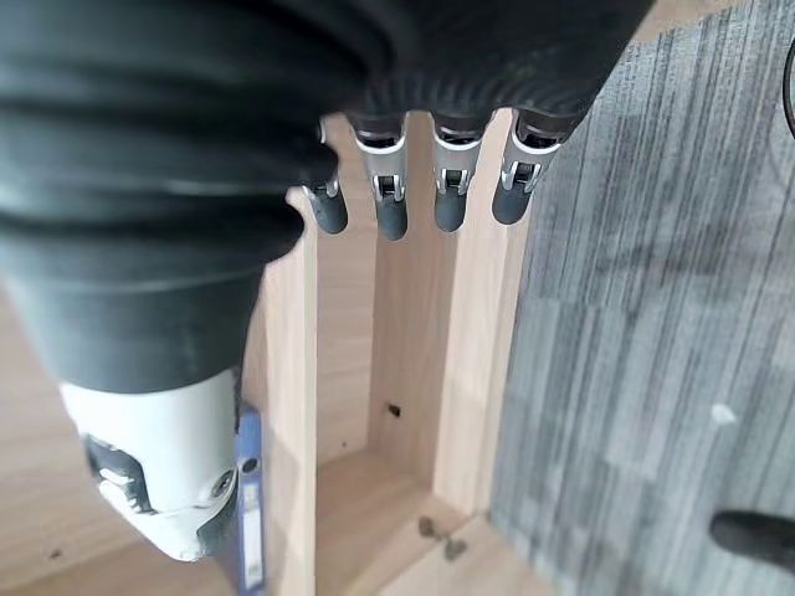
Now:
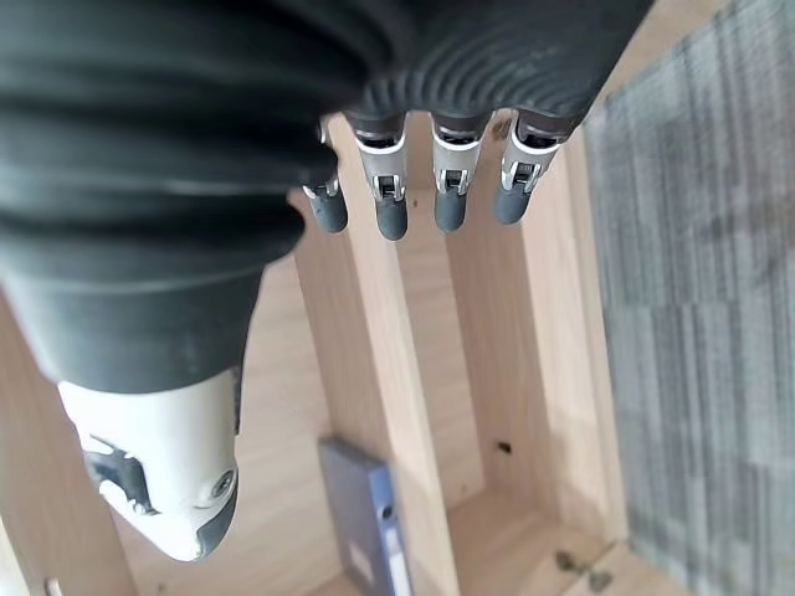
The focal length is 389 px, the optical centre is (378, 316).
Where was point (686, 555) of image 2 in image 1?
[532, 532]
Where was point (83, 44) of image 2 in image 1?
on the gripper
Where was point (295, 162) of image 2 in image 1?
on the gripper
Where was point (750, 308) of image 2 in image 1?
[648, 322]
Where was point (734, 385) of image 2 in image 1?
[613, 389]
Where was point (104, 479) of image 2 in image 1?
on the gripper
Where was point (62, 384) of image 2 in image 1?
on the gripper
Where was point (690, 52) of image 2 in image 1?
[673, 49]
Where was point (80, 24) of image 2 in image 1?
on the gripper
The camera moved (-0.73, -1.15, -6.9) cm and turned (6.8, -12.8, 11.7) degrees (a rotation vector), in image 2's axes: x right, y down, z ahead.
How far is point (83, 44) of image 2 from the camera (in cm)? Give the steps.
In image 1: it moves with the camera, so can't triangulate
Depth by eye: about 3.5 cm
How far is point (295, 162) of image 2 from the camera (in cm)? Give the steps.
In image 1: it moves with the camera, so can't triangulate
Depth by eye: about 5.6 cm
